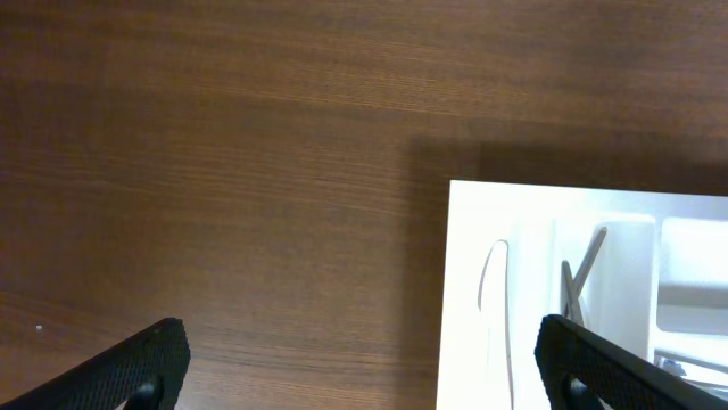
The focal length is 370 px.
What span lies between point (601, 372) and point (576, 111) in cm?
35.3

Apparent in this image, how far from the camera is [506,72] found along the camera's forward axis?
36.3 cm

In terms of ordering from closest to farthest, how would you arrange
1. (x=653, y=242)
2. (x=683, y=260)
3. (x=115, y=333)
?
(x=653, y=242)
(x=683, y=260)
(x=115, y=333)

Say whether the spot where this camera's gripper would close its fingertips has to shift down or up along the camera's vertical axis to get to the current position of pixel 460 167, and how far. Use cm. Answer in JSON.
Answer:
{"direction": "up", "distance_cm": 7.1}

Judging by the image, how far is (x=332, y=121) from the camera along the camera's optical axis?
36.9cm

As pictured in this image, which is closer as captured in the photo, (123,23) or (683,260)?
(683,260)

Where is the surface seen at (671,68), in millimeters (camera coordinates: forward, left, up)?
(356, -299, 134)

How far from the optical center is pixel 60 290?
37.7 centimetres

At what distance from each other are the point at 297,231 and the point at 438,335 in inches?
6.79

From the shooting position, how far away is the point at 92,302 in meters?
0.376

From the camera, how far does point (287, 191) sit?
369 millimetres

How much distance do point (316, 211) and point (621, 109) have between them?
315 mm

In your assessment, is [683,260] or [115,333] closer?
[683,260]

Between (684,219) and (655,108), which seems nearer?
(684,219)

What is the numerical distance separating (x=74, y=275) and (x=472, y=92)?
1.460 feet

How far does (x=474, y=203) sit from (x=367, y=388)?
0.210 m

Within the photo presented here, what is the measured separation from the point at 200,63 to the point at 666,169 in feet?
1.554

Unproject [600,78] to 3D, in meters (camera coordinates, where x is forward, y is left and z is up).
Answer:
(0.359, -0.230, 0.125)

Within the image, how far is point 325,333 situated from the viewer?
0.366m

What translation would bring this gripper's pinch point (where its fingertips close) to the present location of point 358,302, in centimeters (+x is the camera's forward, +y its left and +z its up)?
(27.0, 0.5, -6.2)

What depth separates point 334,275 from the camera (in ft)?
1.202

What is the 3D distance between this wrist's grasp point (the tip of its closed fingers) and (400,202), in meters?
0.275

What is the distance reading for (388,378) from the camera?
36.4 cm

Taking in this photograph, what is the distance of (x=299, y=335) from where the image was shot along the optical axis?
0.367 meters

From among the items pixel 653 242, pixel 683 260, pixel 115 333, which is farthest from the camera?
pixel 115 333

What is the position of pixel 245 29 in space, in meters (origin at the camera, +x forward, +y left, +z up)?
(0.373, 0.122, 0.180)

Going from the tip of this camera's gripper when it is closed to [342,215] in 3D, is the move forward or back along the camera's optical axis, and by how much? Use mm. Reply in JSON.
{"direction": "forward", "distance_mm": 272}
